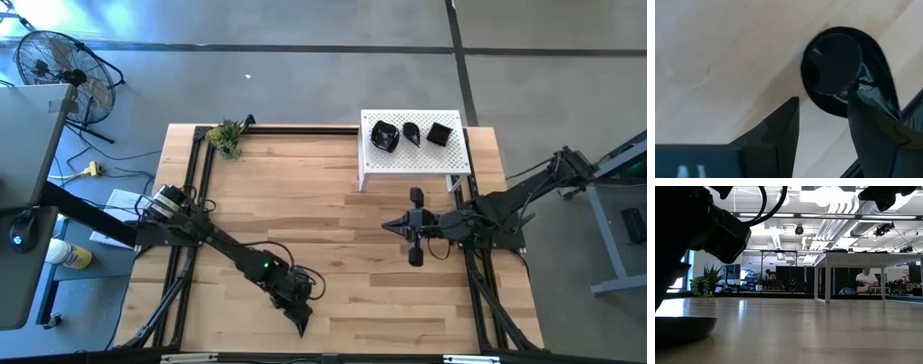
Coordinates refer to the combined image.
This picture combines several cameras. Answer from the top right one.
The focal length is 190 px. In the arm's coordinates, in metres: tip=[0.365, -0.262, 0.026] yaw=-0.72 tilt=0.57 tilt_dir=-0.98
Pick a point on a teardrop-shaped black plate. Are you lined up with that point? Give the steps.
Teardrop-shaped black plate: pixel (838, 67)
Where the gripper would land: (827, 107)
Error right in the picture ≈ 0.005 m
Error up in the picture ≈ 0.024 m
Picture right, in the arm's axes = (cos(yaw), sin(yaw)) = (cos(-0.72), sin(-0.72)) = (0.752, -0.659)
Picture up, in the arm's axes = (-sin(yaw), cos(yaw)) = (0.659, 0.752)
Move = error right × picture right + error up × picture up = 0.005 × (0.752, -0.659) + 0.024 × (0.659, 0.752) = (0.020, 0.015) m
Goal = tip + move = (0.365, -0.262) + (0.020, 0.015) = (0.385, -0.247) m
Distance to move = √(0.020² + 0.015²) = 0.025 m
Lined up (within 0.02 m)? 0.025 ≥ 0.02, so no
